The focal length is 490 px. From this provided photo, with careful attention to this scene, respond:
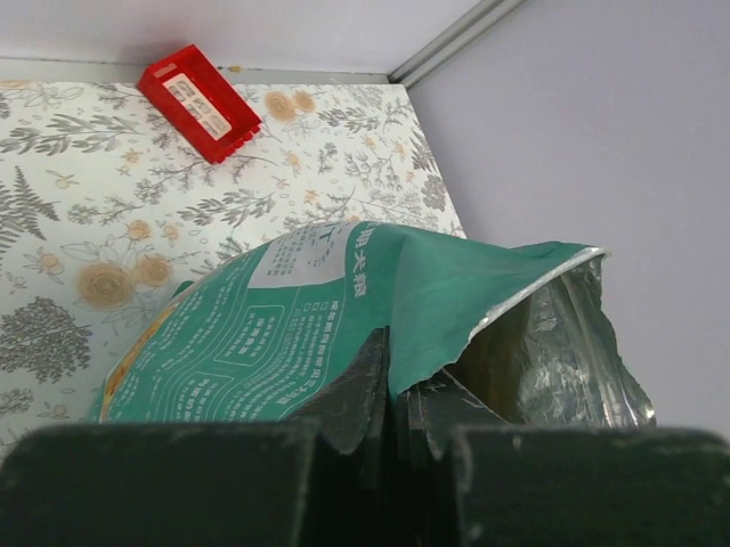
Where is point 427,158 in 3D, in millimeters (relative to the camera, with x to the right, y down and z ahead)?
(97, -176, 750)

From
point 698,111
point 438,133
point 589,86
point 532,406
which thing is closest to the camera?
point 532,406

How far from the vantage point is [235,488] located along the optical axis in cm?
3.2

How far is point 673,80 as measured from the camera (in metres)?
0.537

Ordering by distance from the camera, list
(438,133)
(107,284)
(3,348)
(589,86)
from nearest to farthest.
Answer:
1. (3,348)
2. (107,284)
3. (589,86)
4. (438,133)

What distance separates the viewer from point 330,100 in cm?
64.7

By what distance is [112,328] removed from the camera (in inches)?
16.24

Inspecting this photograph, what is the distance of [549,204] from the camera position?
0.681 metres

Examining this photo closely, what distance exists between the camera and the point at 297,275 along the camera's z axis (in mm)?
184

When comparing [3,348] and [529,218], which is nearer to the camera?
[3,348]

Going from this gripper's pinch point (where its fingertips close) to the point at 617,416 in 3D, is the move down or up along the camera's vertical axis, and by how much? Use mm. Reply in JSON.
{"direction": "down", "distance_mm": 26}

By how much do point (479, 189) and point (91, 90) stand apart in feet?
1.686

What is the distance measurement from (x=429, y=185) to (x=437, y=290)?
24.55 inches

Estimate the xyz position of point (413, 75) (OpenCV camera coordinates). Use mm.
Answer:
(76, -305, 752)

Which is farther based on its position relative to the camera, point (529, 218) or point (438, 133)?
point (438, 133)

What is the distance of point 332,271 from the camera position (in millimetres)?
175

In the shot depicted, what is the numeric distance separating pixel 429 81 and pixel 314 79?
8.18 inches

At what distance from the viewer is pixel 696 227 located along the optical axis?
0.560 meters

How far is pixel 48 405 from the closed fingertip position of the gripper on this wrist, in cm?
33.5

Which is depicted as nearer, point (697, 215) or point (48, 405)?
point (48, 405)

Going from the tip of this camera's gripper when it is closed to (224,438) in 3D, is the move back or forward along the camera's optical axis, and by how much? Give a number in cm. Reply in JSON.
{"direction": "back", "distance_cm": 11.5}

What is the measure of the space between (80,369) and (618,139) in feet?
2.050

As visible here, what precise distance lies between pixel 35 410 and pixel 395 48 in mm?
589

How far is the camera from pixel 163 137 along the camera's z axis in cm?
48.7

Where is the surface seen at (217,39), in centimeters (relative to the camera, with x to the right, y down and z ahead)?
(-14.8, -23.7, 51.1)

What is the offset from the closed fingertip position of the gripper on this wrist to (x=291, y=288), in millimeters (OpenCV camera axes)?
(-37, -15, 33)

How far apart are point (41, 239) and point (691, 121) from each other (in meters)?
0.661
